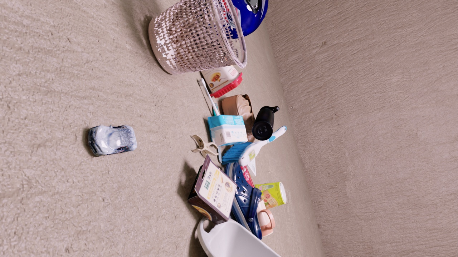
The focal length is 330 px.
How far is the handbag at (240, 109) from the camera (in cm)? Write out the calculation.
Edge pixels: (237, 94), (249, 141)
True size across the line of sight ~ 17.9 cm
Apparent size = sqrt((249 - 237)**2 + (141 - 94)**2) = 49 px
Depth = focal length * true size / apparent size = 330 * 17.9 / 49 = 120.6 cm
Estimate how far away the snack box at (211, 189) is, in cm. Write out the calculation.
Edge pixels: (208, 155), (218, 224)
True size across the line of sight ~ 16.7 cm
Apparent size = sqrt((218 - 208)**2 + (224 - 155)**2) = 70 px
Depth = focal length * true size / apparent size = 330 * 16.7 / 70 = 78.7 cm
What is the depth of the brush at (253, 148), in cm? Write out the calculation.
Edge pixels: (221, 157), (284, 132)
True size across the line of sight ~ 23.0 cm
Apparent size = sqrt((284 - 221)**2 + (157 - 132)**2) = 68 px
Depth = focal length * true size / apparent size = 330 * 23.0 / 68 = 111.6 cm
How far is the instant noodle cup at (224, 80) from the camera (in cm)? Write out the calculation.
Edge pixels: (207, 88), (241, 73)
True size across the line of sight ~ 12.4 cm
Apparent size = sqrt((241 - 207)**2 + (88 - 73)**2) = 37 px
Depth = focal length * true size / apparent size = 330 * 12.4 / 37 = 110.6 cm
